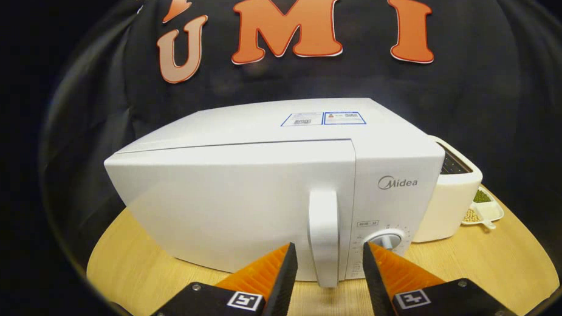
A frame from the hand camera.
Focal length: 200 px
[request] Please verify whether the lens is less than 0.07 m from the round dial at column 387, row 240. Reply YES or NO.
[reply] NO
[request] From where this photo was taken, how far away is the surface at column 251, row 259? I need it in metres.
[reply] 0.216
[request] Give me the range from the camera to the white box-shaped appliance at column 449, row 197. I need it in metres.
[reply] 0.193
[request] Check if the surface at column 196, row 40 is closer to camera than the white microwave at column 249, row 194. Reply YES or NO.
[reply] NO
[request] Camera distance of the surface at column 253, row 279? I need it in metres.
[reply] 0.094
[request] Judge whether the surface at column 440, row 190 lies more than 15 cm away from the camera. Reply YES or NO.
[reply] YES
